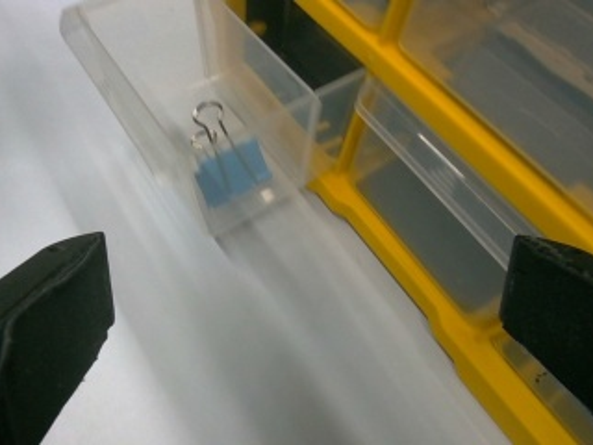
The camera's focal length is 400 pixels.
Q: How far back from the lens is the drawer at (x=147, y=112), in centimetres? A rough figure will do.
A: 17 cm
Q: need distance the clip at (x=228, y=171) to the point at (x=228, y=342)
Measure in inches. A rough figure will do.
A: 4 in
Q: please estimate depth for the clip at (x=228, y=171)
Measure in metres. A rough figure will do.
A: 0.18 m
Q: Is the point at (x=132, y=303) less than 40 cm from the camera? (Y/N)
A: Y
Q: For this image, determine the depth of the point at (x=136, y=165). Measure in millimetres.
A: 274 mm
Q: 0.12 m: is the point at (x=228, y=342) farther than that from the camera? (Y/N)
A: Y
